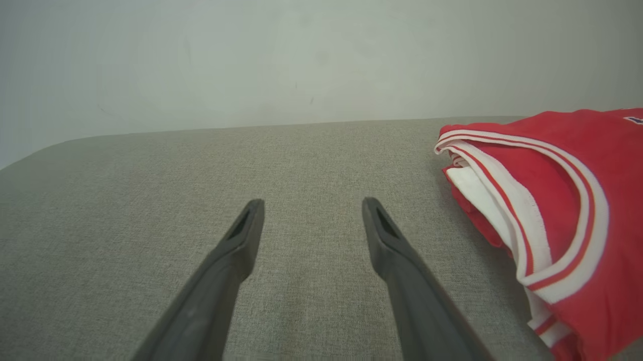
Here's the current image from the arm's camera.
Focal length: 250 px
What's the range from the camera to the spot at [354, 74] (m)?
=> about 0.439 metres
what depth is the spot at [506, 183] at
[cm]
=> about 15.4 centimetres
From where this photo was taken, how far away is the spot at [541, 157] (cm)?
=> about 16.5 centimetres
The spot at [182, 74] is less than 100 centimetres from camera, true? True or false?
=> true
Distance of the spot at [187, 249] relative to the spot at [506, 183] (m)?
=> about 0.226 metres
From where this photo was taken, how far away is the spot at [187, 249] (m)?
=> about 0.185 metres
